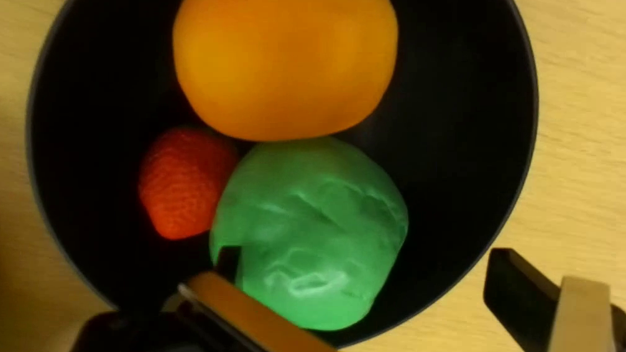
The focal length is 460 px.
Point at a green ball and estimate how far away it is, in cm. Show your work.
Location: (312, 227)
Edges: (227, 181), (390, 272)
Span in the image = sqrt((390 - 227)^2 + (272 - 181)^2) = 187 px
Actual span ≈ 6.8 cm
Distance = focal length * actual span / span in the image = 460 * 6.8 / 187 = 16.7 cm
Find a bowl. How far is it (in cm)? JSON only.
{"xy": [461, 129], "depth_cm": 19.0}
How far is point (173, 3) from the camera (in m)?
0.157
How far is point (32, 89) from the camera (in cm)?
13.0
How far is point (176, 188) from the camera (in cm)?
17.2
